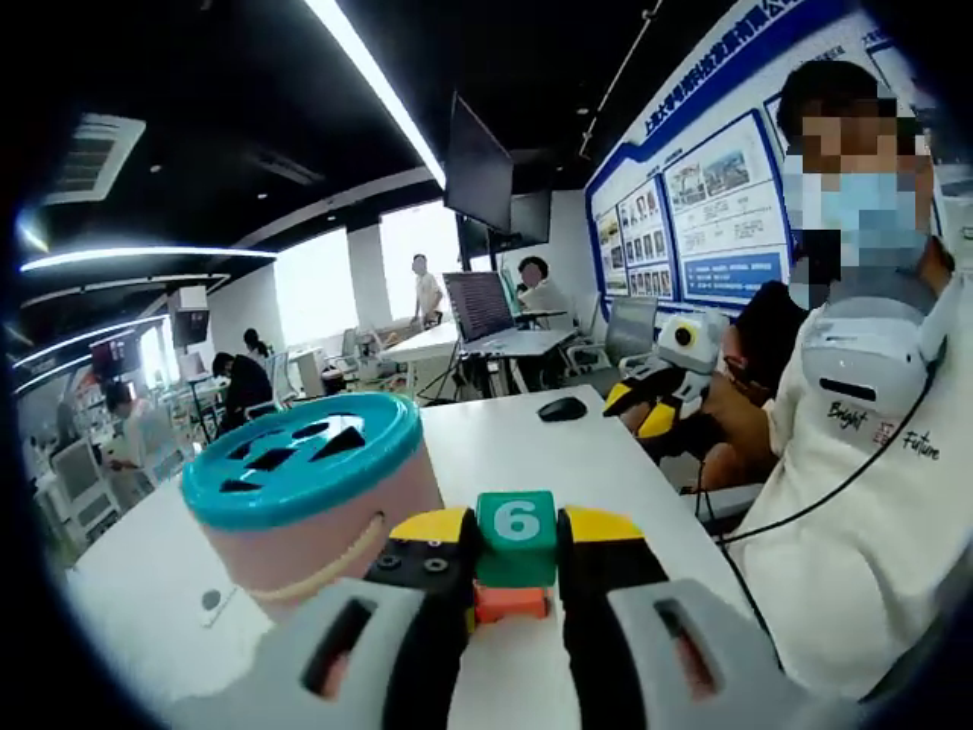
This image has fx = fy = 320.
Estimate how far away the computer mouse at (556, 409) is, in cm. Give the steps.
Actual size ~ 9.9 cm
Edges: (538, 412), (585, 406)
Size in pixels = sqrt((585 - 538)**2 + (412 - 406)**2) = 47 px
Distance = focal length * actual size / size in pixels = 320 * 9.9 / 47 = 67.4 cm
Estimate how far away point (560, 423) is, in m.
0.627
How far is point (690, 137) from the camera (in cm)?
142.6
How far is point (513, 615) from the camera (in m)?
0.229
